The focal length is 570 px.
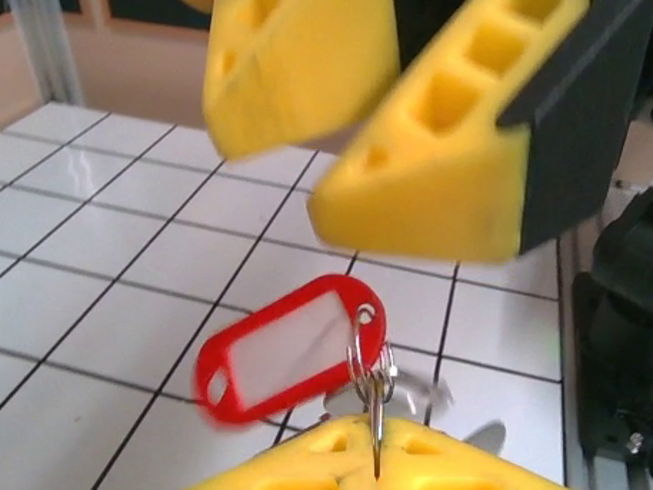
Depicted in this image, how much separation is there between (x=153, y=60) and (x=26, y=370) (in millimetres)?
503

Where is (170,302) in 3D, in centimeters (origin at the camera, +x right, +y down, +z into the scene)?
(-13.7, 5.0, 50.9)

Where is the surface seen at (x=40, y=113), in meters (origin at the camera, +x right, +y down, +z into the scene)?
(-0.389, -0.179, 0.792)

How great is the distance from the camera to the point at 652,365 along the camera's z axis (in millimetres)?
411

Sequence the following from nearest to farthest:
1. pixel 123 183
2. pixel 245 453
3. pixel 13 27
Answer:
1. pixel 245 453
2. pixel 123 183
3. pixel 13 27

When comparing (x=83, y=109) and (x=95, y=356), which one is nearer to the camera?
(x=95, y=356)

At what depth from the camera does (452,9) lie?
0.151 meters

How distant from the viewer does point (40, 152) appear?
27.89 inches

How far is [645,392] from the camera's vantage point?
0.417m

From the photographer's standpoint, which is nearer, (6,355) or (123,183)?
(6,355)

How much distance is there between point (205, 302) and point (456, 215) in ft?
1.430

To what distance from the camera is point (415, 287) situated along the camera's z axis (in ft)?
1.734

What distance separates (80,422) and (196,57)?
0.530 m

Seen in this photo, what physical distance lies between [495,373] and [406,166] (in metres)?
0.396

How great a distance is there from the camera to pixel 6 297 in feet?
1.670

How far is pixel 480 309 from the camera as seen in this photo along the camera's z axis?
50.8 cm

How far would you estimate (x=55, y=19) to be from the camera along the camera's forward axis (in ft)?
2.633
